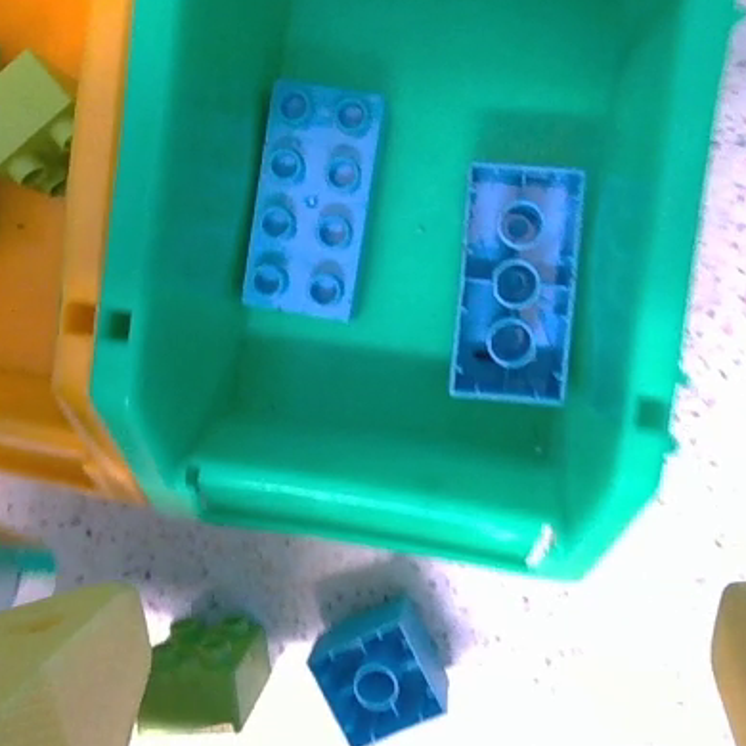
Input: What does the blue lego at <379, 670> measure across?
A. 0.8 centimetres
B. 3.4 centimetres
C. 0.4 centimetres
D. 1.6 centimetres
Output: B
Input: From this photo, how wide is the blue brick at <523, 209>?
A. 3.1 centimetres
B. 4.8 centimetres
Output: A
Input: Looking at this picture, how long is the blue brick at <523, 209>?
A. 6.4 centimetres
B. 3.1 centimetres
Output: A
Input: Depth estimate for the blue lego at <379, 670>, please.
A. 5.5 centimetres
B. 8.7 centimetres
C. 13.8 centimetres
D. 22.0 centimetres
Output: D
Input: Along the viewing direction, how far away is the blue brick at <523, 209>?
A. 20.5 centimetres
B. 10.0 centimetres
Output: A
